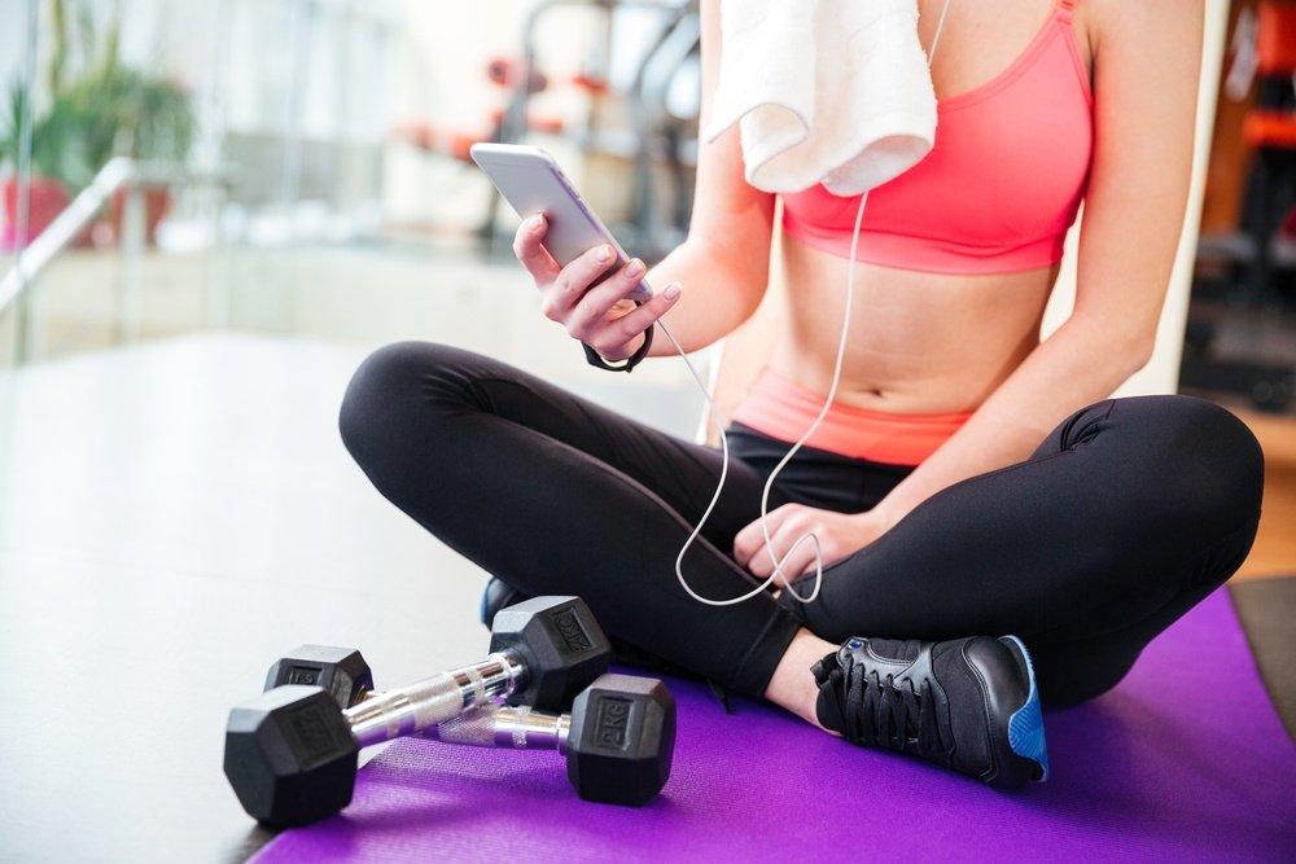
the chrome dumbbell handle at column 433, row 700 est. width: 0.03 m
the chrome dumbbell handle at column 433, row 700 depth estimate: 1.17 m
the smartphone at column 551, row 200 long side: 0.14 m
